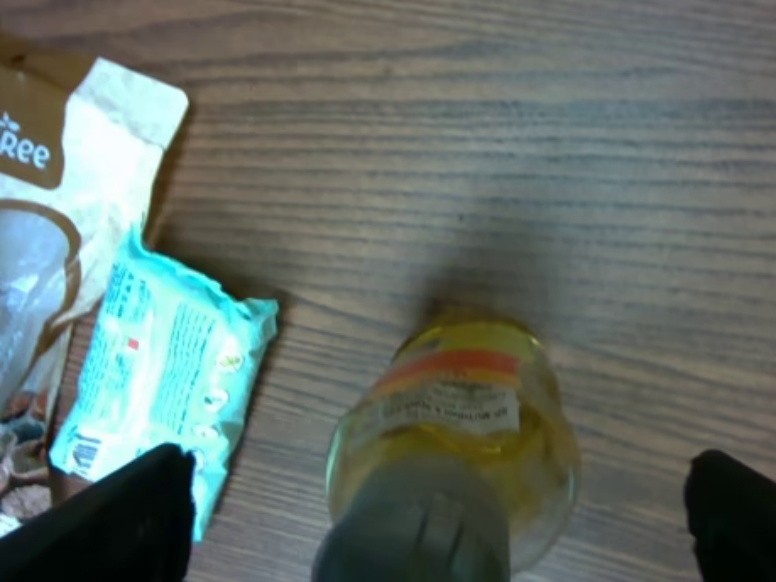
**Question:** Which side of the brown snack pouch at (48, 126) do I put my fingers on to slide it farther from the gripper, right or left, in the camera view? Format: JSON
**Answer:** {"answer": "right"}

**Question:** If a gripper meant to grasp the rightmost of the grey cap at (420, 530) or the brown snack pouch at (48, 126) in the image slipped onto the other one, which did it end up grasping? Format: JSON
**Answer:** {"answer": "the brown snack pouch"}

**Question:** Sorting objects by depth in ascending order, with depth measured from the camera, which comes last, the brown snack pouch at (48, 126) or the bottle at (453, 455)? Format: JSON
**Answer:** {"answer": "the brown snack pouch"}

